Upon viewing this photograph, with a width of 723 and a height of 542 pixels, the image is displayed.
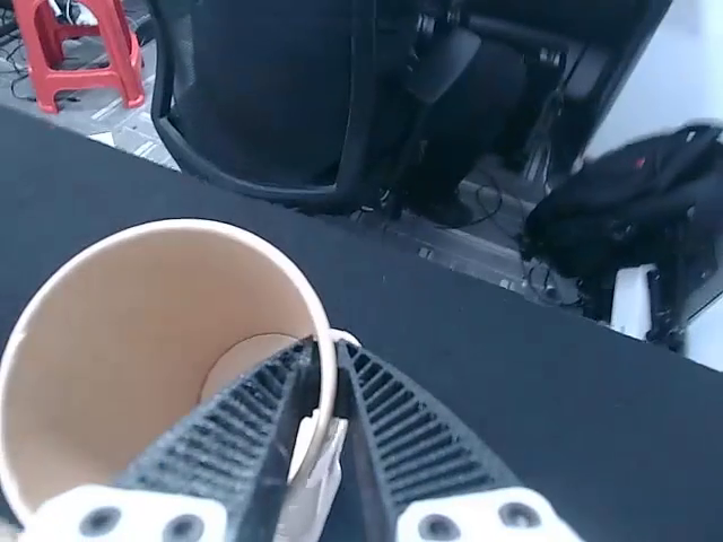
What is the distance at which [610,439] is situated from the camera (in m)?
0.38

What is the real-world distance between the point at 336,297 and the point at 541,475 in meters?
0.21

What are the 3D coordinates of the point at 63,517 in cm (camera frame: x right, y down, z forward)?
(-3.8, 3.3, 6.6)

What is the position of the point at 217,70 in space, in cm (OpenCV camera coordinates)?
(-20.6, -28.8, 76.8)

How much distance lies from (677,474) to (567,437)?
0.08m

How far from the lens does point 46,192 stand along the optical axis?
0.50m

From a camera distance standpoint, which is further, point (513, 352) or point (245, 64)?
point (245, 64)

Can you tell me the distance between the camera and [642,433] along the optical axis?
38.3 centimetres

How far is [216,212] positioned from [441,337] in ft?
0.79

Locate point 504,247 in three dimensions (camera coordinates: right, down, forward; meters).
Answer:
(0.399, -0.042, 1.372)

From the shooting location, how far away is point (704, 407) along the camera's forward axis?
39.7 cm

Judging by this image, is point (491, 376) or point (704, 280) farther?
point (704, 280)

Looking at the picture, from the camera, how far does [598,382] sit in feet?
1.33

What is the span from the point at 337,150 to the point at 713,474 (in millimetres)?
638

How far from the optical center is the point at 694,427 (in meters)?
0.39

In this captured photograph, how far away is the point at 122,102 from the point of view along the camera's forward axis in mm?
1677

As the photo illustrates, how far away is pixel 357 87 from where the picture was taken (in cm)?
75.0

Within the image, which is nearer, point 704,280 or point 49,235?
point 49,235

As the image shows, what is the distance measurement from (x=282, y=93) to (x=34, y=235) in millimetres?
414

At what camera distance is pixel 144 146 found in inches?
60.97

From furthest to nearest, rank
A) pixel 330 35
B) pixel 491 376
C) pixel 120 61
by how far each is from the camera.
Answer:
1. pixel 120 61
2. pixel 330 35
3. pixel 491 376

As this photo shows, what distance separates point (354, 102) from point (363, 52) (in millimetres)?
75

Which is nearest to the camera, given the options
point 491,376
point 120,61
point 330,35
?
point 491,376
